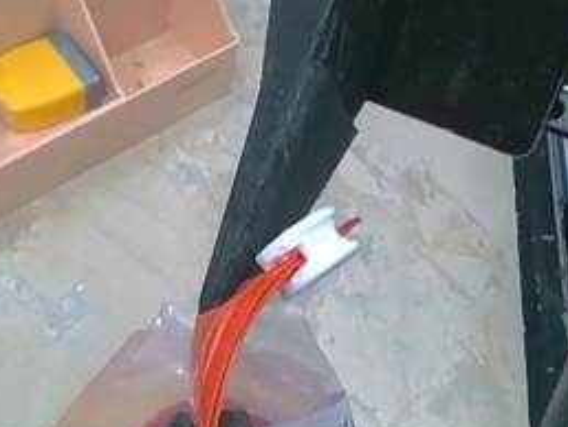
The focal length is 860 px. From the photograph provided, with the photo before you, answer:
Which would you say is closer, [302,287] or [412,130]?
[302,287]

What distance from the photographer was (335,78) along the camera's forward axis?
0.509ft

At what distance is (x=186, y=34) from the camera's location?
21.28 inches

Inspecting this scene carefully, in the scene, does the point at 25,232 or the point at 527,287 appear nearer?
the point at 25,232

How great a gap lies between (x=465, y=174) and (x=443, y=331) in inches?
4.59

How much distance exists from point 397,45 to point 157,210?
1.027 feet

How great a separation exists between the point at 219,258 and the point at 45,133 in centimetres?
33.7

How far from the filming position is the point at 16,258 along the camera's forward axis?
44.2 cm

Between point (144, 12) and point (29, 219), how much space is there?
149mm

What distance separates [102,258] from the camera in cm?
45.2

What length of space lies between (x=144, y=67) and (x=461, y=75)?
0.380 meters

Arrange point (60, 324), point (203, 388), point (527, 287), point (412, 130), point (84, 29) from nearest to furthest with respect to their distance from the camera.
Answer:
point (203, 388) → point (60, 324) → point (84, 29) → point (527, 287) → point (412, 130)

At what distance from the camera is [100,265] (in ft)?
1.476

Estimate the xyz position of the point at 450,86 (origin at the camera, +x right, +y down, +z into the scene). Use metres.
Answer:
(0.035, -0.026, 0.183)

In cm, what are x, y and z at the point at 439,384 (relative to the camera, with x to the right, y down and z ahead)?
(8.2, 9.0, 44.8)

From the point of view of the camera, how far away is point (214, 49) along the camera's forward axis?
52.7cm

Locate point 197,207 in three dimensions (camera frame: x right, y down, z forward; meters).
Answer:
(-0.049, -0.003, 0.484)

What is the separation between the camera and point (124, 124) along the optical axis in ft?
1.570

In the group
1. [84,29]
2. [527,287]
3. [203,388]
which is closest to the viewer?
[203,388]

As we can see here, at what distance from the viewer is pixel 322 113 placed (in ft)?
0.500

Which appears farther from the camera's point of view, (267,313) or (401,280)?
(401,280)

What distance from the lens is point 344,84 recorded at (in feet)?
0.533

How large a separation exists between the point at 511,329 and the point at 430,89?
32.0 centimetres
